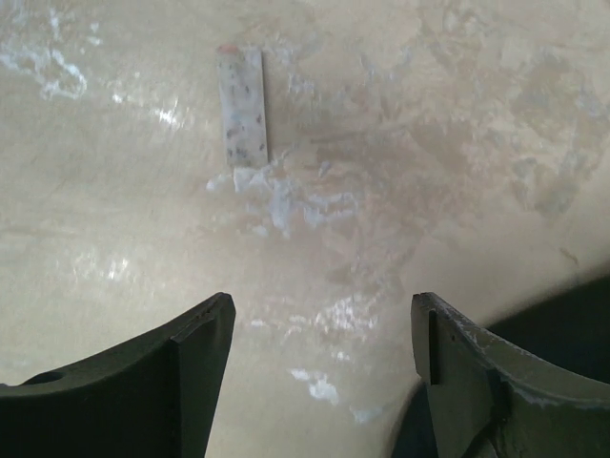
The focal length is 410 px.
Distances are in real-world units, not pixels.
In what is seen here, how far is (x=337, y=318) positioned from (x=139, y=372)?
163 millimetres

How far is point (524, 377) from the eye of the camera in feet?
0.232

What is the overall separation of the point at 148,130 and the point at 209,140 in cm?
2.8

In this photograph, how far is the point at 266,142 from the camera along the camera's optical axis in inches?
7.71

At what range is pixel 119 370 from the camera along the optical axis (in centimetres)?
8.1

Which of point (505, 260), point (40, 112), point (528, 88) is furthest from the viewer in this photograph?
point (505, 260)

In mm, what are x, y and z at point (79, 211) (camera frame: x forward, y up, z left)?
(206, 8, 106)

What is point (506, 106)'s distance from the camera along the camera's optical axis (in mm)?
216

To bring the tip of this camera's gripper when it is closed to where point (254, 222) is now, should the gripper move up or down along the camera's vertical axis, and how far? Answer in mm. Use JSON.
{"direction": "up", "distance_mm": 30}

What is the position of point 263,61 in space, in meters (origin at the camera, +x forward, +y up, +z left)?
(0.198, 0.080, 0.019)

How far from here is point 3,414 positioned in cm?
5.1

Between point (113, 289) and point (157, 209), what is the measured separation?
1.87 inches

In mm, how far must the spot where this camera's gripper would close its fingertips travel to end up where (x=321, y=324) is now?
91

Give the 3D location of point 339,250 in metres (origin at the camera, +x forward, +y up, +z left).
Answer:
(0.225, -0.012, -0.020)

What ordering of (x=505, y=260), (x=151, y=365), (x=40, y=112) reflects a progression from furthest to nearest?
(x=505, y=260) → (x=40, y=112) → (x=151, y=365)

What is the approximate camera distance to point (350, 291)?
23.2cm

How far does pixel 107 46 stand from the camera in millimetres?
190

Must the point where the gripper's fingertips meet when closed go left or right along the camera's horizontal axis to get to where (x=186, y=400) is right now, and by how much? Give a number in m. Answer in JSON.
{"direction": "left", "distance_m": 0.037}

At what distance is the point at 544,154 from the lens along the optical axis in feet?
0.738

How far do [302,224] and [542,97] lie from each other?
0.500 feet

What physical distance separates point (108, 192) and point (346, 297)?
13.3cm

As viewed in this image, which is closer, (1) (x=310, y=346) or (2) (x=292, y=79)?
(2) (x=292, y=79)

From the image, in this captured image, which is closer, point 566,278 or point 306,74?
point 306,74

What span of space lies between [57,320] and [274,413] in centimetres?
12.7

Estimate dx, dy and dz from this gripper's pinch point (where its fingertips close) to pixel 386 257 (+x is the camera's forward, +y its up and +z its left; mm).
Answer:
(81, 10, -38)

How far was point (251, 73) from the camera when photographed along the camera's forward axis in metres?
0.188
